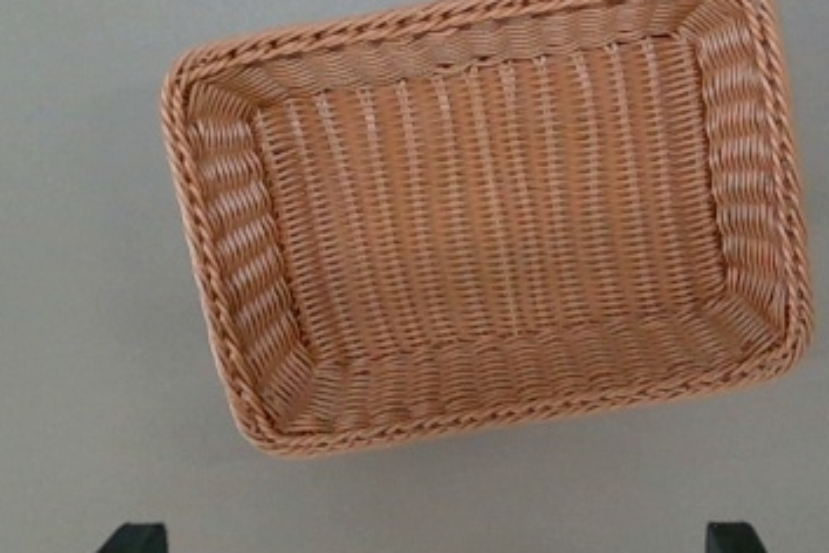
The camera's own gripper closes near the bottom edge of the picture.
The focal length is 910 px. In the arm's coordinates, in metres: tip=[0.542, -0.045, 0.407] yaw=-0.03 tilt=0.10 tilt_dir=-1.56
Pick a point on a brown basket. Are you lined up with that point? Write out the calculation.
Brown basket: pixel (507, 207)
Going straight down, the gripper lands at: (477, 178)
Error right in the image ≈ 0.019 m
Error up in the image ≈ -0.017 m
Image right, in the arm's axes = (cos(yaw), sin(yaw)) = (cos(-0.03), sin(-0.03)) = (1.000, -0.030)
Image up, in the arm's axes = (-sin(yaw), cos(yaw)) = (0.030, 1.000)
Move = error right × image right + error up × image up = 0.019 × (1.000, -0.030) + (-0.017) × (0.030, 1.000) = (0.018, -0.018) m
New position = tip + move = (0.542, -0.045) + (0.018, -0.018) = (0.560, -0.063) m
Distance to move = √(0.018² + (-0.018)²) = 0.025 m
Lined up (within 0.02 m)? 0.025 ≥ 0.02, so no
